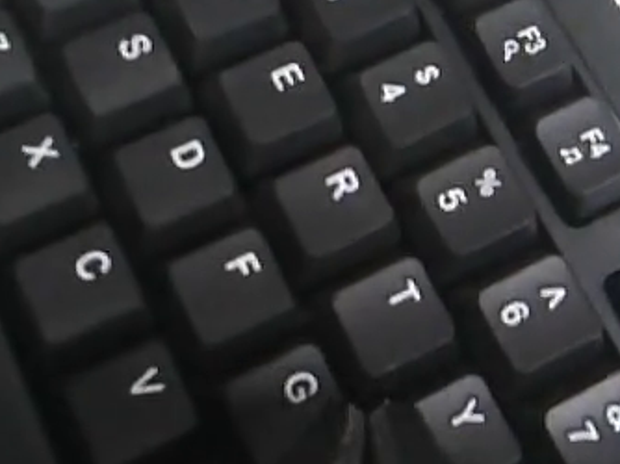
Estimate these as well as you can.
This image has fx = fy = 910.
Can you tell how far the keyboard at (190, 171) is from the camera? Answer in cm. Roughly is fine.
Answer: 13
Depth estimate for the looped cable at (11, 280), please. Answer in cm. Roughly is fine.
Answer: No looped cable visible
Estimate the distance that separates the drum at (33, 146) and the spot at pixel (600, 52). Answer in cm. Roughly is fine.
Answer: No drum visible
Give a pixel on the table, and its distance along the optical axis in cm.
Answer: Not found
